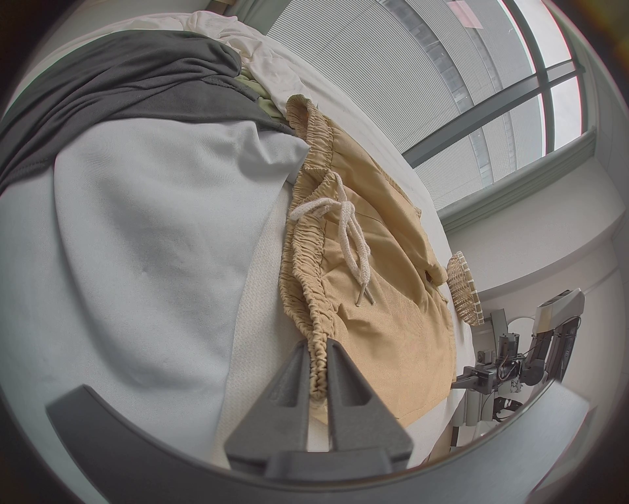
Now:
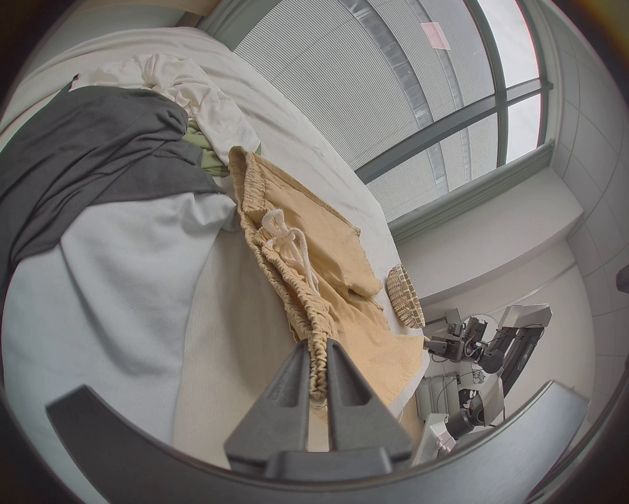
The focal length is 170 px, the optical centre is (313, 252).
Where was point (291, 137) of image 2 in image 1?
[342, 109]
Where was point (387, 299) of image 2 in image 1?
[449, 290]
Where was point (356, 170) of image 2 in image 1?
[401, 154]
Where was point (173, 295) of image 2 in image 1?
[220, 254]
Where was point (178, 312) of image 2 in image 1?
[227, 284]
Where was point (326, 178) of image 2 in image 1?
[382, 154]
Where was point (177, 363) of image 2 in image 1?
[219, 368]
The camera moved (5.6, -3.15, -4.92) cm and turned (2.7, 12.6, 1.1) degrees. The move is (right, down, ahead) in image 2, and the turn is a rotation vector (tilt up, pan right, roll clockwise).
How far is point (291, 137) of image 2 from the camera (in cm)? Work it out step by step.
In image 1: (342, 109)
Lens distortion: too large to triangulate
Depth by eye ≈ 48.8 cm
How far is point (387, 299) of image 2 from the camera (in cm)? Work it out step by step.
In image 1: (449, 290)
Lens distortion: too large to triangulate
Depth by eye ≈ 56.5 cm
